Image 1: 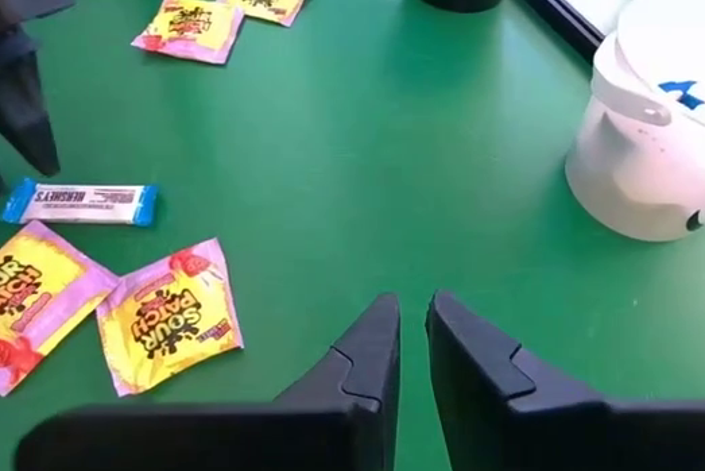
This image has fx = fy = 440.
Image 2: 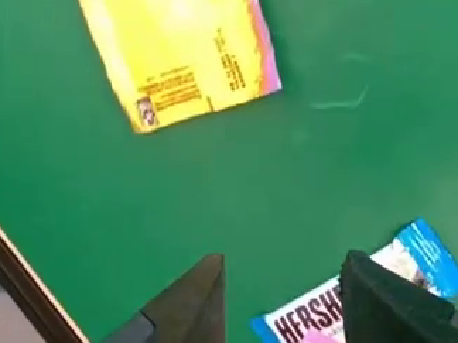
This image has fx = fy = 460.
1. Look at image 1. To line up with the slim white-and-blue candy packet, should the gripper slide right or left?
left
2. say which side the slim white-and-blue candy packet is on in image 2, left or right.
right
